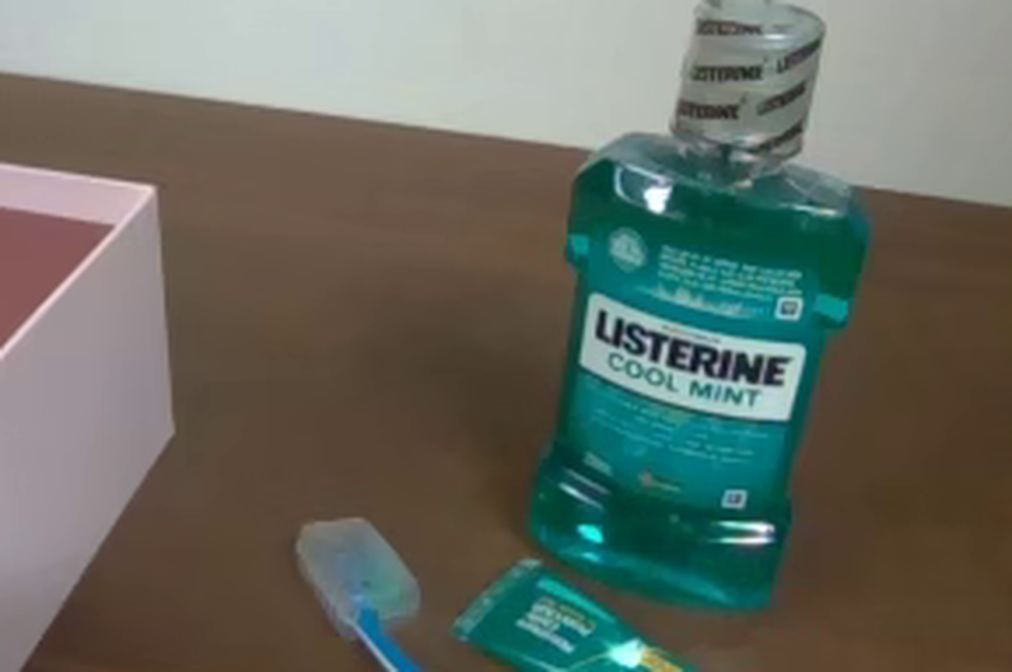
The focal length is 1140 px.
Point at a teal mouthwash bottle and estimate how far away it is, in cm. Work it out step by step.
Position in the image: (716, 229)
Endpoints: (573, 262), (838, 328)
Size in the image = √((838 − 573)² + (328 − 262)²) = 273 px
Physical size ≈ 7.0 cm
Depth = focal length × physical size / size in the image = 1140 × 7.0 / 273 = 29.2 cm
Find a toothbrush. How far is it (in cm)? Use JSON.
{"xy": [348, 561], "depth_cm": 32.8}
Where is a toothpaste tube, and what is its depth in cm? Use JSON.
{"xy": [534, 624], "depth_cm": 31.2}
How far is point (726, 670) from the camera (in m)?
0.318
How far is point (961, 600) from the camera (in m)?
0.352
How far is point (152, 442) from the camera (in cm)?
36.9
